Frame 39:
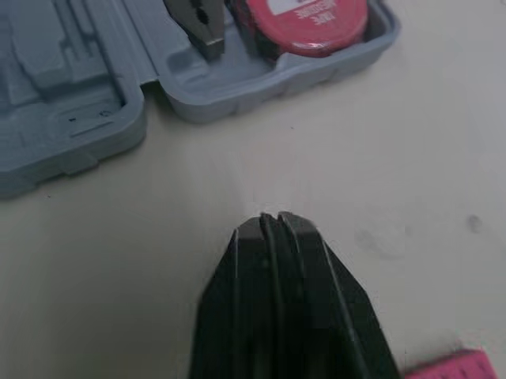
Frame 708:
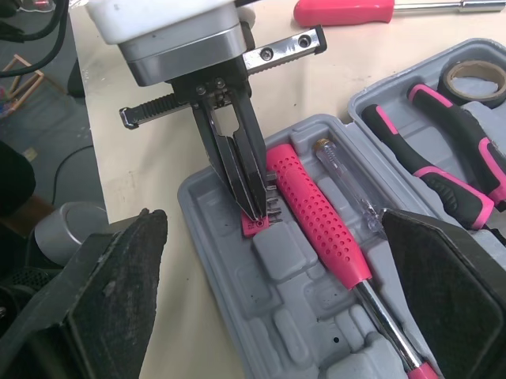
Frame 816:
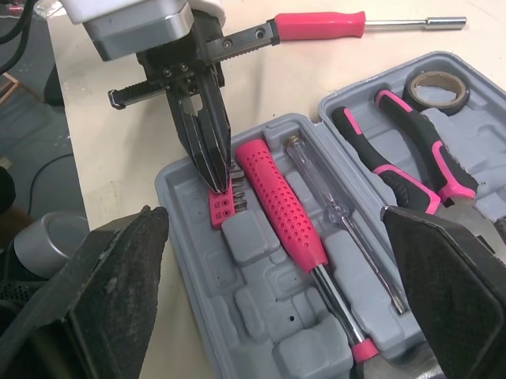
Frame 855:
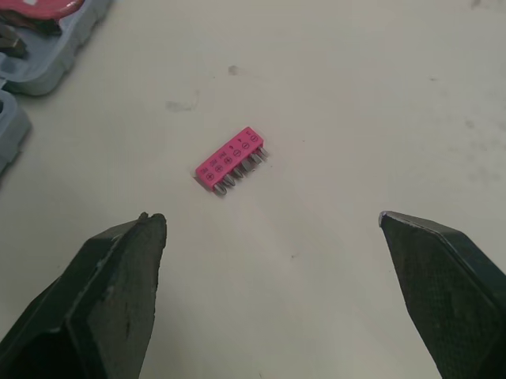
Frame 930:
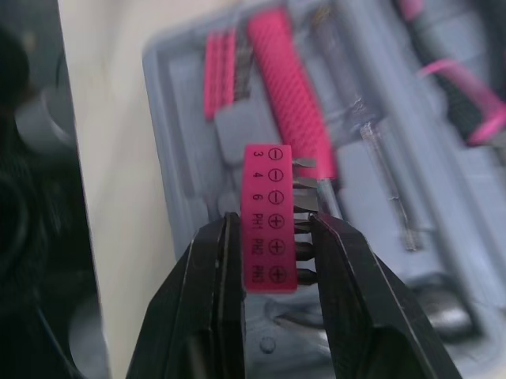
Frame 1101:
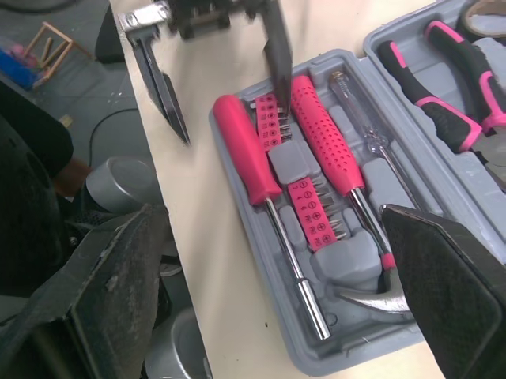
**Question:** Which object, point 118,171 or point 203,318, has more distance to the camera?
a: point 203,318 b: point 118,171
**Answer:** b

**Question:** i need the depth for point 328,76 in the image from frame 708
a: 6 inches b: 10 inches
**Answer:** b

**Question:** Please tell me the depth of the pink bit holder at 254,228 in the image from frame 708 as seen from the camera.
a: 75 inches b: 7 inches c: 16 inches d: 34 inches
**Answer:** b

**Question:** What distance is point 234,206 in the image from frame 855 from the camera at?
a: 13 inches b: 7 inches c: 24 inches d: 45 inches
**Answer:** b

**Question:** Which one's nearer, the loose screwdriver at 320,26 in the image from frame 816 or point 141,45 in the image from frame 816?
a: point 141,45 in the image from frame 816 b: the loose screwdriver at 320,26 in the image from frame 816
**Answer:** a

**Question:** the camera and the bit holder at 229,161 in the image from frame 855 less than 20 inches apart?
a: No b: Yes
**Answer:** b

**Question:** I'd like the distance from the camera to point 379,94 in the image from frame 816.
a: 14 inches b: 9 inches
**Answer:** b

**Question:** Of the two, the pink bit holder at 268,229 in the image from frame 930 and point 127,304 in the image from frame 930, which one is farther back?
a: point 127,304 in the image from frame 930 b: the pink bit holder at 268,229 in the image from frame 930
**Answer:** a

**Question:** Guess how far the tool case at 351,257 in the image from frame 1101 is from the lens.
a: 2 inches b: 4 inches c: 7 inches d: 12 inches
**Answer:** c

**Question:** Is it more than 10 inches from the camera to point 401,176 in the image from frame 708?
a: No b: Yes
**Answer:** a

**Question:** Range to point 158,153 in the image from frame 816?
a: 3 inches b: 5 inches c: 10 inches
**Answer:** c

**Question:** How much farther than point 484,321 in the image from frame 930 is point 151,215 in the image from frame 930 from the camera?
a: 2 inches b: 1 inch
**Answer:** a

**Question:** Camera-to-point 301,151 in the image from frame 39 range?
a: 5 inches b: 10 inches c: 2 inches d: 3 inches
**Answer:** a

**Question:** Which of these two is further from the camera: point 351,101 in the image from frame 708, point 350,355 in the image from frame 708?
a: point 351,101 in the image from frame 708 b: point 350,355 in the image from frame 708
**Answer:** a

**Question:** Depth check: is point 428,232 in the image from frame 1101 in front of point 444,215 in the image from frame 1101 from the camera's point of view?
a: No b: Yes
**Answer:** b

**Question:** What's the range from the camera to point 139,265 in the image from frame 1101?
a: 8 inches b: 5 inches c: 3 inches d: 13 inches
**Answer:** c

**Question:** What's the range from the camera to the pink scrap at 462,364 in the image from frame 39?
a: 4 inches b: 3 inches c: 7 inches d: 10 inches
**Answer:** a

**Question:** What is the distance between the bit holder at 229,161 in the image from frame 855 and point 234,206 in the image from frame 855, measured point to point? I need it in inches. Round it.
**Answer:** 1 inch

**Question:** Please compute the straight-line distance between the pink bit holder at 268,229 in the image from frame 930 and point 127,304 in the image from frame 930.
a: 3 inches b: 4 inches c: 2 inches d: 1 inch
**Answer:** b

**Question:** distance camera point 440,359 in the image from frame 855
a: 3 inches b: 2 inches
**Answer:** a

